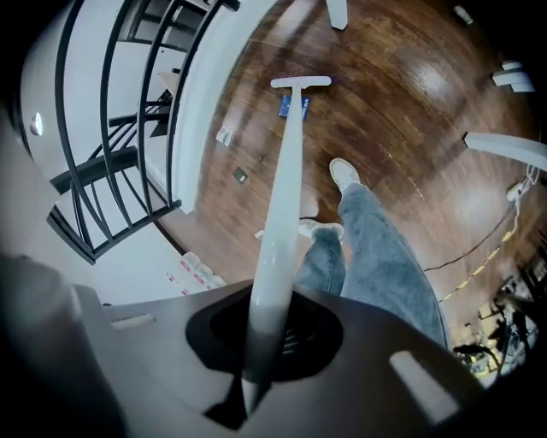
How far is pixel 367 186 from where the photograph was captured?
19.52 inches

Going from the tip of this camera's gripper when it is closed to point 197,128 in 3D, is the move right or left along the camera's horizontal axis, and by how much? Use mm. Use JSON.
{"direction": "left", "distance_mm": 437}

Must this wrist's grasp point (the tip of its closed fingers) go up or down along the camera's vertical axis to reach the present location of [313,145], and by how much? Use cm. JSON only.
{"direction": "up", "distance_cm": 36.4}

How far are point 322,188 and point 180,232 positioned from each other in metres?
1.903

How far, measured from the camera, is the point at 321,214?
2.148 ft

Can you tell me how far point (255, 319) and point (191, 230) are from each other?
5.422ft

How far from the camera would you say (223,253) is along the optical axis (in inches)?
52.10

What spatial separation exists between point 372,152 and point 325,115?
0.818ft

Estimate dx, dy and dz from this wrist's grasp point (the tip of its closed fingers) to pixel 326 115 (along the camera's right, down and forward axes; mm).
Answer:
(234, -470, 323)

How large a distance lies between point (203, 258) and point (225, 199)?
4.079 feet

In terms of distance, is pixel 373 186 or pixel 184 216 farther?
pixel 184 216

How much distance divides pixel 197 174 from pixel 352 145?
1.022m

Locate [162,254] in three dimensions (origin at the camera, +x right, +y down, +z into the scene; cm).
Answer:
(-181.4, 64.5, 174.3)

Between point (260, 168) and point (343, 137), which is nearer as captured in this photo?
point (343, 137)

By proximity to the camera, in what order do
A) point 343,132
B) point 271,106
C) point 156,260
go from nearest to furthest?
point 343,132 → point 271,106 → point 156,260

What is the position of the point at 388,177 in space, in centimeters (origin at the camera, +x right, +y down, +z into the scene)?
(51.0, -16.8, 43.4)

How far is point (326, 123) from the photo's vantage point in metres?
0.446

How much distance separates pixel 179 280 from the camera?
151.5 centimetres

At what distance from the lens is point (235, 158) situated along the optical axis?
27.94 inches

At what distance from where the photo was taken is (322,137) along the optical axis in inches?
18.96

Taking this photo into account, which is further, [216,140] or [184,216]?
[184,216]

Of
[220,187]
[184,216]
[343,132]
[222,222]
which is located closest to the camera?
[343,132]

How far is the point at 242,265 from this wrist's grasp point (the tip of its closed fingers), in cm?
128.8

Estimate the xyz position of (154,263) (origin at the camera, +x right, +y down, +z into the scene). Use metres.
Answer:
(-1.892, 0.762, 1.597)

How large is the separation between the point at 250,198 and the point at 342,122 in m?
0.631

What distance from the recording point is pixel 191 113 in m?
0.560

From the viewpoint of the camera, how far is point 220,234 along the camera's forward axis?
1.164 metres
